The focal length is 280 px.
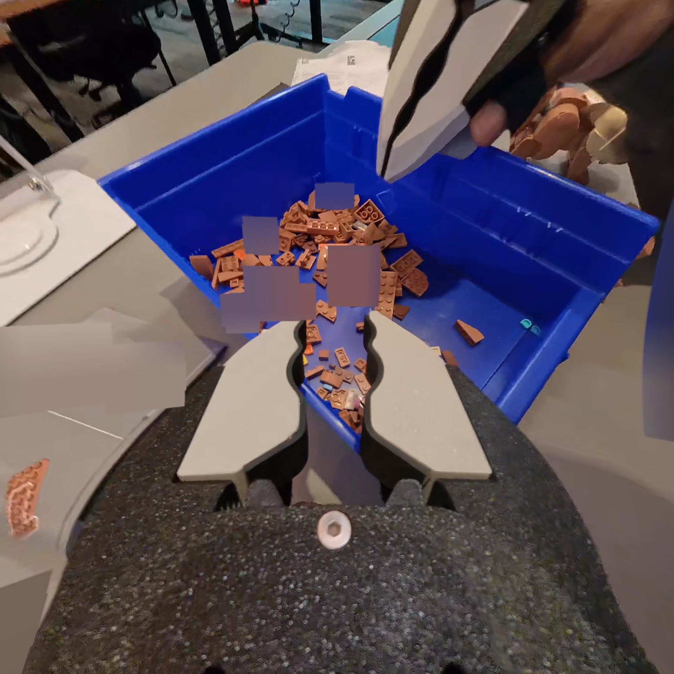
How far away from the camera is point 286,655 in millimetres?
37

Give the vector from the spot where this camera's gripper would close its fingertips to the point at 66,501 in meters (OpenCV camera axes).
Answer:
(-0.142, 0.096, 0.005)

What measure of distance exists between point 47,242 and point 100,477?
27.8cm

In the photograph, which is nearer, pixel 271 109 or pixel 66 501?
pixel 66 501

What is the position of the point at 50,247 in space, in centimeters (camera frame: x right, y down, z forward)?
(-29.5, -9.2, 29.1)

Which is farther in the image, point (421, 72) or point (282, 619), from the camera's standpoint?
point (421, 72)

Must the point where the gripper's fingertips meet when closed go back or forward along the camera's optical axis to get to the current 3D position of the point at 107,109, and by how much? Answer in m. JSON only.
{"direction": "forward", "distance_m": 1.609}

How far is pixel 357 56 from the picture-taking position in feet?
1.27

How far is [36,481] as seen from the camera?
154 millimetres

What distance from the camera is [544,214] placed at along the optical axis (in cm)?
19.7

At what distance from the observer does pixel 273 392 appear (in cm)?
8.3

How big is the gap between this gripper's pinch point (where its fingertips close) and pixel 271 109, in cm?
21.2

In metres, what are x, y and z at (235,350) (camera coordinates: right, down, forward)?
(-0.088, 0.011, 0.243)

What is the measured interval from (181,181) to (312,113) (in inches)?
5.54

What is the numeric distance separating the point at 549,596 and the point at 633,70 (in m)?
0.27

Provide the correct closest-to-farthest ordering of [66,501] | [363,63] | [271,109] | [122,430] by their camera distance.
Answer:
[66,501] < [122,430] < [271,109] < [363,63]

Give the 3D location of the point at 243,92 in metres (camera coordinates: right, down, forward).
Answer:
(-0.148, -0.385, 0.446)

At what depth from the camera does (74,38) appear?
1.13 m

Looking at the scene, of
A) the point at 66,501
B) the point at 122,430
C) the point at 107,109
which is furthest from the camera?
the point at 107,109

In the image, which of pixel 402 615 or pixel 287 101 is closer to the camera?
pixel 402 615

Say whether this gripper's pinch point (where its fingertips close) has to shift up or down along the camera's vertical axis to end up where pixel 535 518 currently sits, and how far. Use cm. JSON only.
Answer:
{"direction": "down", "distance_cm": 4.5}

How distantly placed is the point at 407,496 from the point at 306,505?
15.8cm

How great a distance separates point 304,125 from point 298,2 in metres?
4.24

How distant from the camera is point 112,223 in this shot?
31.0cm

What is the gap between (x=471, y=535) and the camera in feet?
0.16

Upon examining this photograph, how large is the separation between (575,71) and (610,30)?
0.02 metres

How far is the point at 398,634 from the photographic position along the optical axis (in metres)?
0.04
